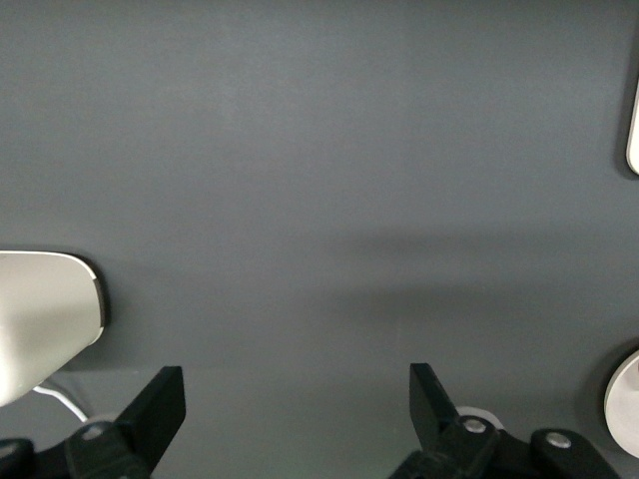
Quick check: how far is the spot at (294, 351) from the spot at (585, 347)?
[A] 26.7 cm
[B] 40.0 cm
[C] 17.9 cm
[B]
How far is the spot at (415, 280) from me, looking through this camera?
[A] 23.3 cm
[B] 10.7 cm
[C] 50.9 cm
[C]
Please estimate how far the spot at (414, 388) lies from the spot at (600, 102).
[A] 47.5 cm
[B] 26.8 cm
[C] 149.0 cm
[D] 84.1 cm
[A]
Which one is closer up, the spot at (414, 388) or the spot at (600, 102)?
[A] the spot at (414, 388)
[B] the spot at (600, 102)
[A]
Is it the spot at (294, 351) or the spot at (11, 309) that's closer to the camera?
[A] the spot at (11, 309)
[B] the spot at (294, 351)
[A]
How much distance separates the camera from the spot at (585, 347)?
[A] 197.7 cm
[B] 52.5 cm
[C] 383.7 cm
[D] 101.9 cm
[B]
Find the distance between the spot at (495, 255) and the camera.
[A] 22.8 cm
[B] 10.4 cm
[C] 108.6 cm
[D] 49.7 cm
[D]
What's the as-the-crow-flies distance from the spot at (495, 255) to the spot at (415, 280)?
[A] 3.5 cm
[B] 10.7 cm
[C] 6.1 cm
[B]
